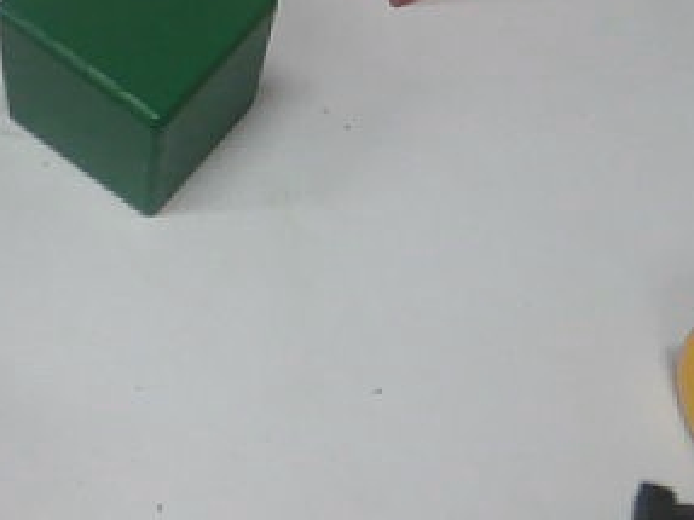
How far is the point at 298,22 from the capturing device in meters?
0.353

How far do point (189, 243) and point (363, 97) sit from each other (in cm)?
7.0

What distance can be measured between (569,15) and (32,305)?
7.33 inches

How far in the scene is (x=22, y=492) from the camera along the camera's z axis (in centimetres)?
28.2

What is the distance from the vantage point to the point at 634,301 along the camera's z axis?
0.336 metres

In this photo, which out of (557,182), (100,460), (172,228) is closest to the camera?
(100,460)

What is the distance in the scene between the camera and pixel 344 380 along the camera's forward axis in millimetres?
310

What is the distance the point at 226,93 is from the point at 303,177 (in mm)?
39

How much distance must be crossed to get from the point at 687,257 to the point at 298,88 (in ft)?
0.398

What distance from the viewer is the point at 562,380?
0.322m

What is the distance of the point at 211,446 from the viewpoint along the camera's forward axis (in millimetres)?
296

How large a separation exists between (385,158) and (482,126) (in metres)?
0.032

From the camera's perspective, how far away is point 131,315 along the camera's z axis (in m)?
0.306

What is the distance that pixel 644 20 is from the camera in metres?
0.377

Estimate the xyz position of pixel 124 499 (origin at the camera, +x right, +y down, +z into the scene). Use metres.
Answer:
(-0.055, 0.059, 0.286)

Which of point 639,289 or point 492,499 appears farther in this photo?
point 639,289

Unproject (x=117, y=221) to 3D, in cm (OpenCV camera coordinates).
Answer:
(-6.2, -1.0, 31.6)

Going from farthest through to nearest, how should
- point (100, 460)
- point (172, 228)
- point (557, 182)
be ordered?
point (557, 182), point (172, 228), point (100, 460)

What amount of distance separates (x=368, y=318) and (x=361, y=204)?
0.112 feet

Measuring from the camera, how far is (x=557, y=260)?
337 millimetres

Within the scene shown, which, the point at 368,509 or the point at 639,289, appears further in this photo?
the point at 639,289

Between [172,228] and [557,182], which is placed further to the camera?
[557,182]

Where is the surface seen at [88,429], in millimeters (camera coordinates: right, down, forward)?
(-65, 42, 292)
